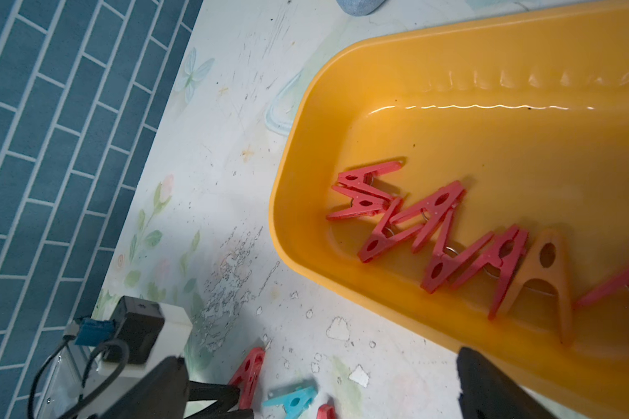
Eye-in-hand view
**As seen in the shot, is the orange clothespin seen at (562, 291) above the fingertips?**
Yes.

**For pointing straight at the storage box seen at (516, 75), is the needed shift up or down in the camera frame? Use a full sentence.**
Judging by the wrist camera, the tool tip reaches alignment with the storage box seen at (516, 75) by moving up.

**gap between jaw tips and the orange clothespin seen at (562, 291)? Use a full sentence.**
The Euclidean distance from the gripper fingertips to the orange clothespin seen at (562, 291) is 15.5 cm.

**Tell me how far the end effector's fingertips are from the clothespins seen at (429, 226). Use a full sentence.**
Measured from the fingertips, the clothespins seen at (429, 226) are 14.3 cm away.

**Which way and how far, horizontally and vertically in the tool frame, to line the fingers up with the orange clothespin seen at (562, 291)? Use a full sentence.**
The gripper should go 14.0 cm to the right and 2.5 cm down.

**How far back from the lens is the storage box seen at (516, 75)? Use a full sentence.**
The depth of the storage box seen at (516, 75) is 18.1 cm.

